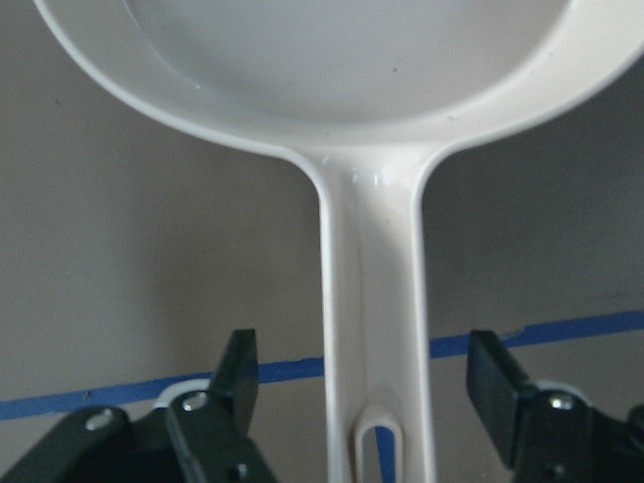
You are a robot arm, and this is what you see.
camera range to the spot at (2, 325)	21.0 centimeters
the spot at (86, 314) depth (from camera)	21.0 centimeters
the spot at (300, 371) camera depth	21.4 centimeters
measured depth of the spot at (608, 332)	21.5 centimeters
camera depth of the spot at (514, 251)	21.0 centimeters
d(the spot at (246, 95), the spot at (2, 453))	20.2 centimeters
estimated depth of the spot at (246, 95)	19.8 centimeters
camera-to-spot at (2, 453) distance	21.7 centimeters
